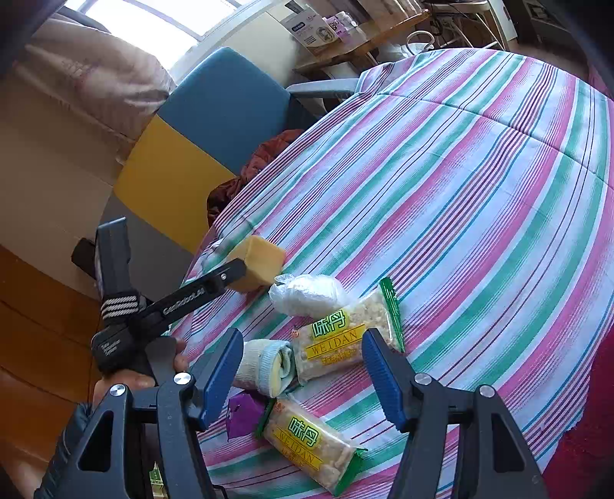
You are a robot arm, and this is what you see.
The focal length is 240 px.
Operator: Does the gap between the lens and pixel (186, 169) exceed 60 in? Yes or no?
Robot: No
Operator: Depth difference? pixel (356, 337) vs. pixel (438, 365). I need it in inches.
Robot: About 1.3 in
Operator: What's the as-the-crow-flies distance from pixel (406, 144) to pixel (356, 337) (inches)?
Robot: About 9.3 in
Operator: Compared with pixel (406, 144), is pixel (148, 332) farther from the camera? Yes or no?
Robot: No
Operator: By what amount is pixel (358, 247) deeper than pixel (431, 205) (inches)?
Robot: About 1.6 in
